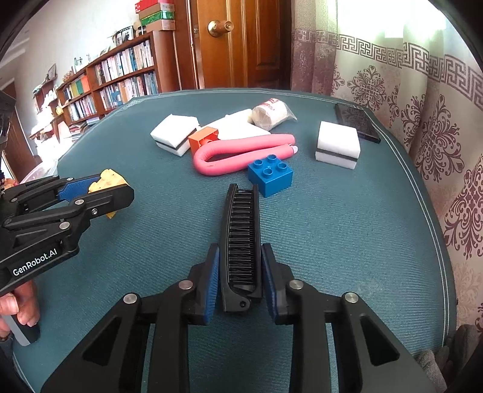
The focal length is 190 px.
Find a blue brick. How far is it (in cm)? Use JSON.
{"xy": [270, 174], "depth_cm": 15.6}
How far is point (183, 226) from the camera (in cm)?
15.3
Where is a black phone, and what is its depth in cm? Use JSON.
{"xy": [356, 122], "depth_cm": 27.2}
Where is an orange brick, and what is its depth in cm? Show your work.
Pixel: (204, 139)
Edges: (189, 147), (217, 129)
Apparent span = √((217 − 189)² + (147 − 129)²) = 33 px
True span ≈ 3.7 cm
Distance from the camera = focal length × true span ÷ apparent span = 190 × 3.7 ÷ 33 = 21.3 cm
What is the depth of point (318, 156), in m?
0.19
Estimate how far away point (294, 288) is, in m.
0.07
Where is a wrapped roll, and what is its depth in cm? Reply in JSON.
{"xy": [270, 113], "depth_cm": 21.7}
